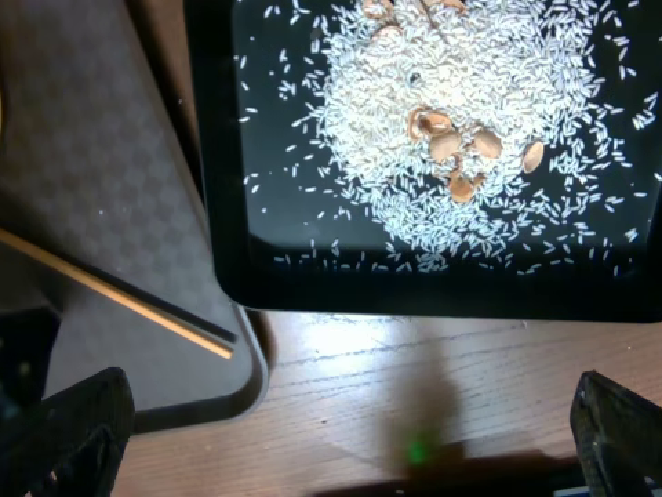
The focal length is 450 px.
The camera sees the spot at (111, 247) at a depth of 0.31 m.
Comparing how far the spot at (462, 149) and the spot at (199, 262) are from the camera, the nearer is the spot at (462, 149).
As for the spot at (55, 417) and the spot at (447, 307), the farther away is the spot at (447, 307).
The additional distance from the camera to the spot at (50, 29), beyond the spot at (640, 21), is 0.04 m.
